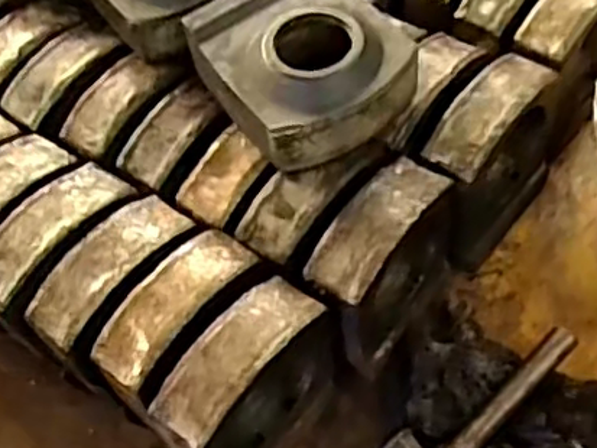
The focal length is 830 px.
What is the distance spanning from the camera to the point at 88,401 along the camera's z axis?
877 millimetres

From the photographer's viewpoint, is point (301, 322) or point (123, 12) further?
point (123, 12)

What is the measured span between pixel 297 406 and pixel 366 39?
0.348 m

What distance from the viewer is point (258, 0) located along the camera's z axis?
79.5 centimetres

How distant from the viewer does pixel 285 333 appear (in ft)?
2.243

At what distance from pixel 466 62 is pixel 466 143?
106mm

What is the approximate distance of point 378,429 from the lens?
32.45 inches

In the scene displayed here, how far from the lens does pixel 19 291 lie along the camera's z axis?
75.0cm

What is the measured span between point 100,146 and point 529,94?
0.426 meters

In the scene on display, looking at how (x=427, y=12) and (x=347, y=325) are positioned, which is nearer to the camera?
(x=347, y=325)

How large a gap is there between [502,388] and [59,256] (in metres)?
0.427

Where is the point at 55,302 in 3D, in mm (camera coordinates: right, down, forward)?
(-209, 68, 728)

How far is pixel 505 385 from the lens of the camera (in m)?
0.789

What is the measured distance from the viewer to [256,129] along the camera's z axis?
0.759 metres

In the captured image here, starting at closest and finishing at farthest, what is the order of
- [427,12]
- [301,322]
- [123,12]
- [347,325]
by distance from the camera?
[301,322] < [347,325] < [123,12] < [427,12]

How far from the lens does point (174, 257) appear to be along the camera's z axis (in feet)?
2.403

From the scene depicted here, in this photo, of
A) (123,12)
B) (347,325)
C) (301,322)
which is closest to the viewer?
(301,322)

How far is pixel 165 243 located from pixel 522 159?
40.5 centimetres

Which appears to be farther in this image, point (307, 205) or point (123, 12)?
point (123, 12)

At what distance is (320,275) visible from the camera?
28.64 inches

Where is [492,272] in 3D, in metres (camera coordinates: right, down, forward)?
(0.215, 0.054, 0.916)

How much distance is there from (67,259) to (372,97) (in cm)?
30.5

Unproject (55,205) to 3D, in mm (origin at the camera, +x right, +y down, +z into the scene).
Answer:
(-223, -17, 778)
